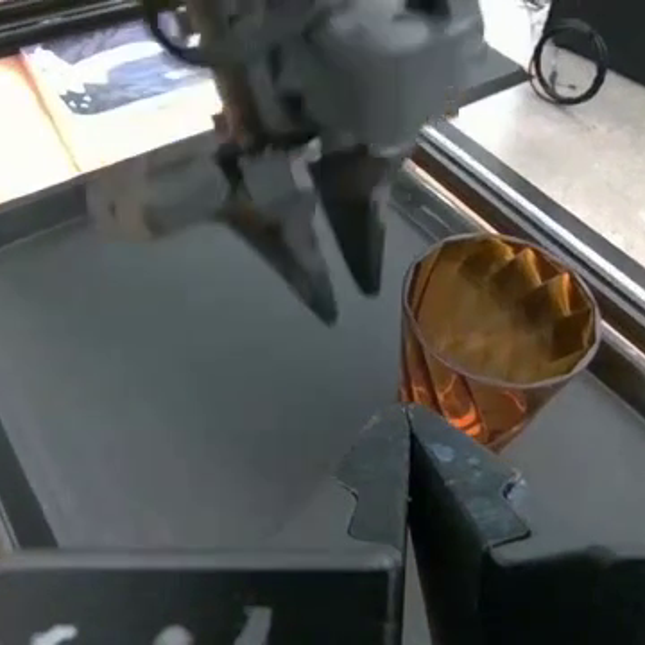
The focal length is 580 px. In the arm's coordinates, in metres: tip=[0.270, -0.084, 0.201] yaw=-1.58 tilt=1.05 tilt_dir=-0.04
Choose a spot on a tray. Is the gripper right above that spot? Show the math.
Tray: pixel (126, 447)
Spot straight below the gripper: below the image
Gap right in the image ≈ -0.135 m
Gap up in the image ≈ 0.105 m
Image right, in the arm's axes = (cos(yaw), sin(yaw)) = (cos(-1.58), sin(-1.58)) = (-0.009, -1.000)
Image up, in the arm's axes = (-sin(yaw), cos(yaw)) = (1.000, -0.009)
Move = gap right × image right + gap up × image up = -0.135 × (-0.009, -1.000) + 0.105 × (1.000, -0.009) = (0.106, 0.134) m
New position = tip + move = (0.270, -0.084) + (0.106, 0.134) = (0.376, 0.050) m
Distance to move = √(0.106² + 0.134²) = 0.171 m
Lined up (within 0.02 m)? 0.171 ≥ 0.02, so no
